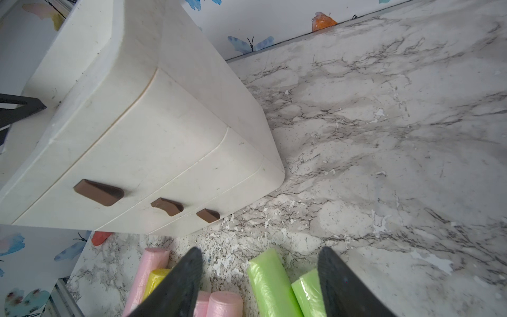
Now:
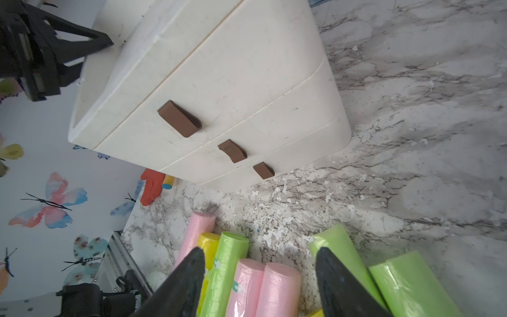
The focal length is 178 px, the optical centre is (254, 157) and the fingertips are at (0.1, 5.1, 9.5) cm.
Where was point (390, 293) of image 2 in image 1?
[303, 305]
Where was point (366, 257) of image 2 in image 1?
[294, 275]
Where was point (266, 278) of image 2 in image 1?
[209, 309]
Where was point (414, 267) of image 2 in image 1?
[318, 280]
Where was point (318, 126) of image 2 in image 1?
[244, 177]
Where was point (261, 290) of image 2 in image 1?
out of view
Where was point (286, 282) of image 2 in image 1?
[226, 309]
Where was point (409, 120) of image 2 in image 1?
[323, 154]
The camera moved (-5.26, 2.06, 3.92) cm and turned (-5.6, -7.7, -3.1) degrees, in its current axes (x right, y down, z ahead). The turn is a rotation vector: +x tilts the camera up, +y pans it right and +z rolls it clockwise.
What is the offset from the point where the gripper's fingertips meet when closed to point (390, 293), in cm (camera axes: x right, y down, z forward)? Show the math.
In image 1: (303, 305)
Lens distortion: small
Without the rotation = (303, 305) rotated by (5.6, 7.7, 3.1) degrees = (318, 286)
Shift in x = 318 − 390 = -72 px
Pixels from centre = 318 − 254 = 64 px
Depth = (focal length × move right − pixels from centre × move ahead) / shift = (178 × (-5.26) − 64 × 3.92) / (-72) = (-936.28 − 250.88) / (-72) = -1187.16 / (-72) = 16.5 cm
Right of the camera ≈ 12.6 cm
Down from the camera ≈ 11.8 cm
From the fingertips = (right, down, depth) − fingertips = (12.6, 11.8, 16.5) − (0.1, 5.1, 9.5) = (12.5, 6.7, 7.0) cm
Between the fingers? no
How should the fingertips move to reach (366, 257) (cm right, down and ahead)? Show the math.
In image 1: (294, 275)
Lens distortion: small
Without the rotation = (294, 275) rotated by (5.6, 7.7, 3.1) degrees = (311, 258)
Shift in x = 311 − 366 = -55 px
Pixels from centre = 311 − 254 = 57 px
Depth = (focal length × move right − pixels from centre × move ahead) / shift = (178 × (-5.26) − 57 × 3.92) / (-55) = (-936.28 − 223.44) / (-55) = -1159.72 / (-55) = 21.1 cm
Right of the camera ≈ 13.3 cm
Down from the camera ≈ 11.1 cm
From the fingertips = (right, down, depth) − fingertips = (13.3, 11.1, 21.1) − (0.1, 5.1, 9.5) = (13.2, 6.0, 11.6) cm
Between the fingers? no
